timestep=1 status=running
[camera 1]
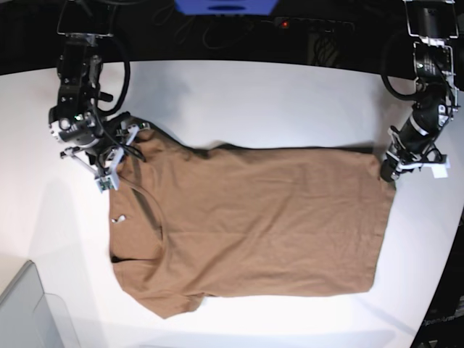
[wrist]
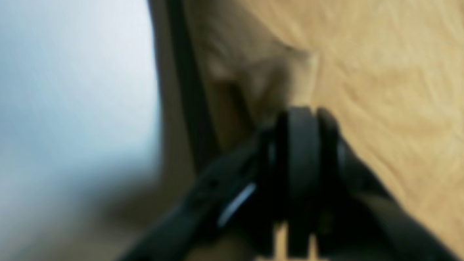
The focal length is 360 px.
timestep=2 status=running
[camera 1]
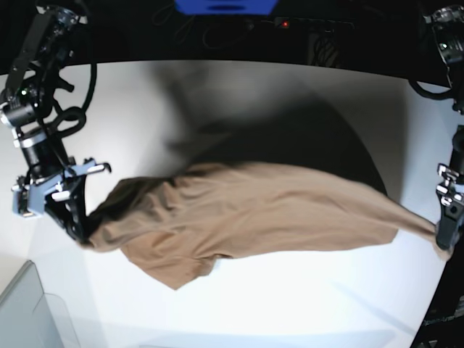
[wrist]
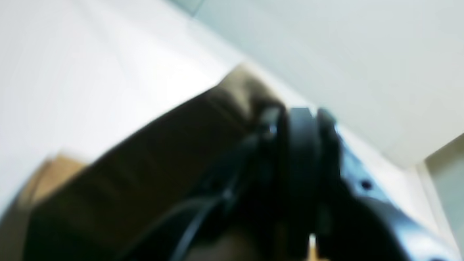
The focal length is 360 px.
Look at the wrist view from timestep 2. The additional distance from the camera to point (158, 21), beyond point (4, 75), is 24.2cm.
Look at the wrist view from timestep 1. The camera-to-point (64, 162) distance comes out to 12.6cm.
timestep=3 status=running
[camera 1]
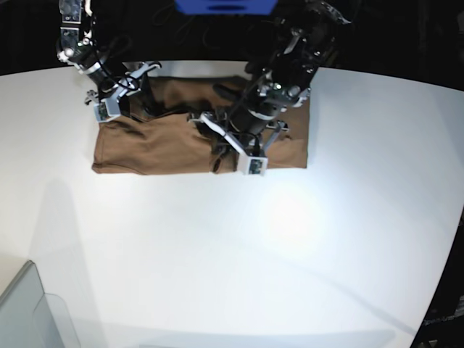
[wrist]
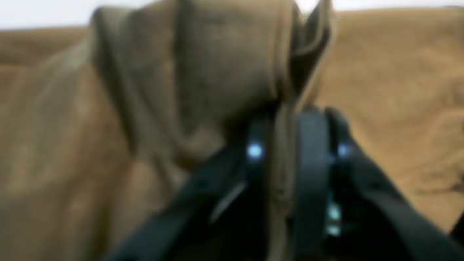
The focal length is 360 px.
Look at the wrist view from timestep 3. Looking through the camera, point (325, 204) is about 9.3cm away.
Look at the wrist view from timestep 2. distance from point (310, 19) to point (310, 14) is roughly 0.9cm
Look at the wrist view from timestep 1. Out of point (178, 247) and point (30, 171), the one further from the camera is point (30, 171).
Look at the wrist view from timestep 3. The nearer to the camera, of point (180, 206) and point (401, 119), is point (180, 206).
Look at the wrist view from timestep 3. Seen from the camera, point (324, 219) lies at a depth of 9.3cm.
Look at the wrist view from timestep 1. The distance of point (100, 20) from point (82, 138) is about 4.1cm.
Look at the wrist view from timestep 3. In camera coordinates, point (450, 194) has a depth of 18.5cm.
